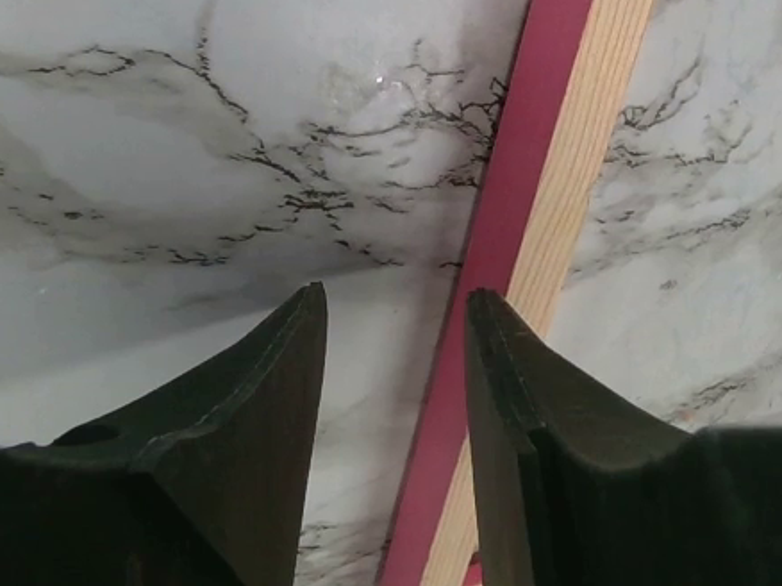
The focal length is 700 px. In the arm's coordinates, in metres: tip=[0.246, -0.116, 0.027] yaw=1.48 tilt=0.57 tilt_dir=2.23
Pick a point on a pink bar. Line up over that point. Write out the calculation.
Pink bar: pixel (506, 174)
Spot straight below the gripper: (374, 273)
Offset right in the image ≈ 0.029 m
Offset up in the image ≈ 0.022 m
Image right, in the arm's axes = (cos(yaw), sin(yaw)) = (cos(1.48), sin(1.48)) = (0.091, 0.996)
Image up, in the arm's axes = (-sin(yaw), cos(yaw)) = (-0.996, 0.091)
Move = offset right * image right + offset up * image up = 0.029 * (0.091, 0.996) + 0.022 * (-0.996, 0.091) = (-0.019, 0.031) m
New position = tip + move = (0.246, -0.116) + (-0.019, 0.031) = (0.227, -0.085) m
Distance to move = sqrt((-0.019)^2 + 0.031^2) = 0.036 m
Lined up to begin with (within 0.02 m)? 0.036 >= 0.02, so no
